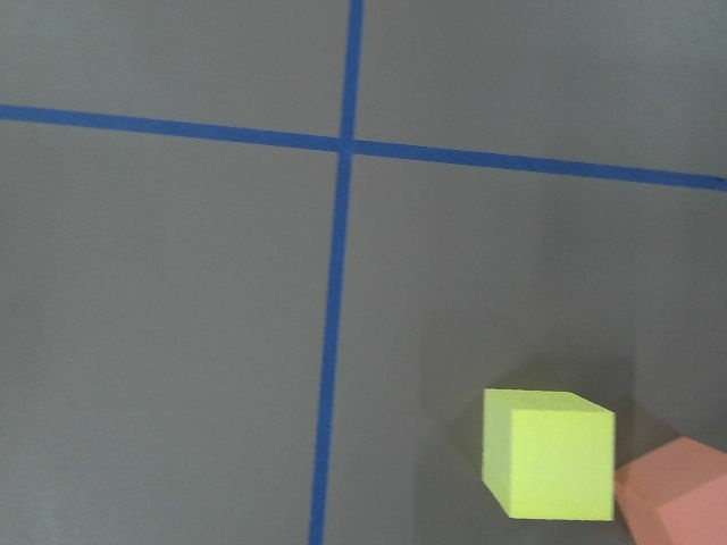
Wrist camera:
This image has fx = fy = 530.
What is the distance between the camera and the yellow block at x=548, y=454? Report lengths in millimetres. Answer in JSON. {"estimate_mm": 295}
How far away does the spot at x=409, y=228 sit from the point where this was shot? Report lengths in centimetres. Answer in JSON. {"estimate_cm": 36.3}
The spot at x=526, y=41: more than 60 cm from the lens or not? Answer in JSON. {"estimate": false}
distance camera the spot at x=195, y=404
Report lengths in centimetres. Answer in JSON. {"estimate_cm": 36.0}
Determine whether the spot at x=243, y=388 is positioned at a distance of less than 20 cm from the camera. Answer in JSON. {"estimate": false}
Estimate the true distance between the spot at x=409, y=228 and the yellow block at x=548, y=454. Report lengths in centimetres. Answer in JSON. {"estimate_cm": 16.5}
